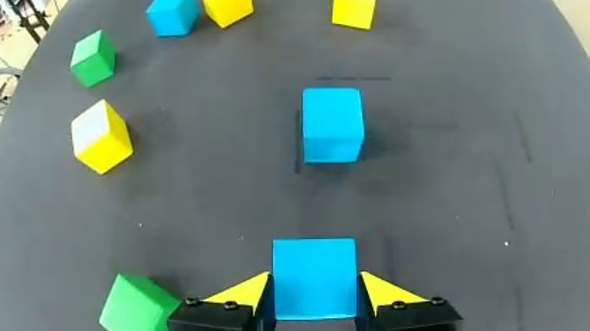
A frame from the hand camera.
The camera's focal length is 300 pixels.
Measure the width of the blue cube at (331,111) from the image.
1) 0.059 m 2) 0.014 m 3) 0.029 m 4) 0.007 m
3

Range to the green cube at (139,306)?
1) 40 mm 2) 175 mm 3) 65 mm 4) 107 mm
4

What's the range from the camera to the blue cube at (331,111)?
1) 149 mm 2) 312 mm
1

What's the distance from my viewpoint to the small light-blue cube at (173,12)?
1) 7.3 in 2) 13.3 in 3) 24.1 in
1

